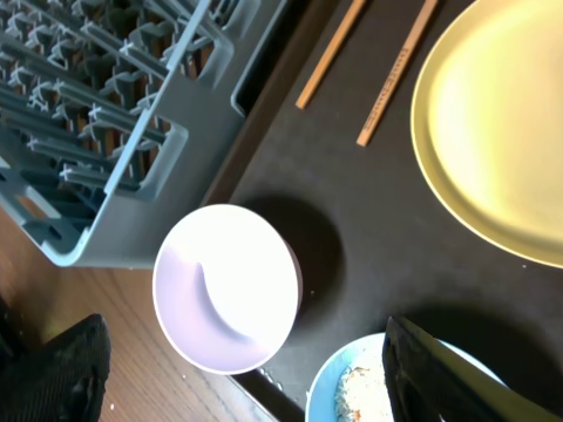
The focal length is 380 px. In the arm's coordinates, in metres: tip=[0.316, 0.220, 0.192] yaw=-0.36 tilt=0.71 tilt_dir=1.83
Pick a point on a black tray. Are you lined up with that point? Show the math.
Black tray: pixel (400, 263)
Where the gripper would land if lowered straight down: (367, 292)
Gap right in the picture ≈ 0.023 m
Gap up in the picture ≈ 0.021 m
Picture right, in the arm's axes = (cos(yaw), sin(yaw)) = (cos(-0.36), sin(-0.36)) = (0.936, -0.352)
Picture up, in the arm's axes = (-sin(yaw), cos(yaw)) = (0.352, 0.936)
Move = gap right × picture right + gap up × picture up = 0.023 × (0.936, -0.352) + 0.021 × (0.352, 0.936) = (0.029, 0.012) m
New position = tip + move = (0.316, 0.220) + (0.029, 0.012) = (0.345, 0.232) m
Distance to move = √(0.029² + 0.012²) = 0.031 m
Lined up (within 0.02 m)? 0.031 ≥ 0.02, so no
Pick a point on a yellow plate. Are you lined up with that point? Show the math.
Yellow plate: pixel (517, 100)
Where the gripper would land if lowered straight down: (367, 292)
Gap right in the picture ≈ 0.097 m
Gap up in the picture ≈ 0.124 m
Picture right, in the arm's axes = (cos(yaw), sin(yaw)) = (cos(-0.36), sin(-0.36)) = (0.936, -0.352)
Picture up, in the arm's axes = (-sin(yaw), cos(yaw)) = (0.352, 0.936)
Move = gap right × picture right + gap up × picture up = 0.097 × (0.936, -0.352) + 0.124 × (0.352, 0.936) = (0.134, 0.082) m
New position = tip + move = (0.316, 0.220) + (0.134, 0.082) = (0.450, 0.302) m
Distance to move = √(0.134² + 0.082²) = 0.157 m
Lined up (within 0.02 m)? 0.157 ≥ 0.02, so no
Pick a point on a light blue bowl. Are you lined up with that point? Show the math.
Light blue bowl: pixel (321, 396)
Where the gripper would land if lowered straight down: (367, 292)
Gap right in the picture ≈ -0.026 m
Gap up in the picture ≈ -0.065 m
Picture right, in the arm's axes = (cos(yaw), sin(yaw)) = (cos(-0.36), sin(-0.36)) = (0.936, -0.352)
Picture up, in the arm's axes = (-sin(yaw), cos(yaw)) = (0.352, 0.936)
Move = gap right × picture right + gap up × picture up = -0.026 × (0.936, -0.352) + (-0.065) × (0.352, 0.936) = (-0.047, -0.052) m
New position = tip + move = (0.316, 0.220) + (-0.047, -0.052) = (0.269, 0.168) m
Distance to move = √((-0.047)² + (-0.052)²) = 0.070 m
Lined up (within 0.02 m)? 0.070 ≥ 0.02, so no
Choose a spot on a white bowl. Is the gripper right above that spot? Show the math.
White bowl: pixel (228, 280)
Where the gripper would land if lowered straight down: (367, 292)
Gap right in the picture ≈ -0.110 m
Gap up in the picture ≈ 0.006 m
Picture right, in the arm's axes = (cos(yaw), sin(yaw)) = (cos(-0.36), sin(-0.36)) = (0.936, -0.352)
Picture up, in the arm's axes = (-sin(yaw), cos(yaw)) = (0.352, 0.936)
Move = gap right × picture right + gap up × picture up = -0.110 × (0.936, -0.352) + 0.006 × (0.352, 0.936) = (-0.101, 0.044) m
New position = tip + move = (0.316, 0.220) + (-0.101, 0.044) = (0.215, 0.264) m
Distance to move = √((-0.101)² + 0.044²) = 0.110 m
Lined up (within 0.02 m)? 0.110 ≥ 0.02, so no
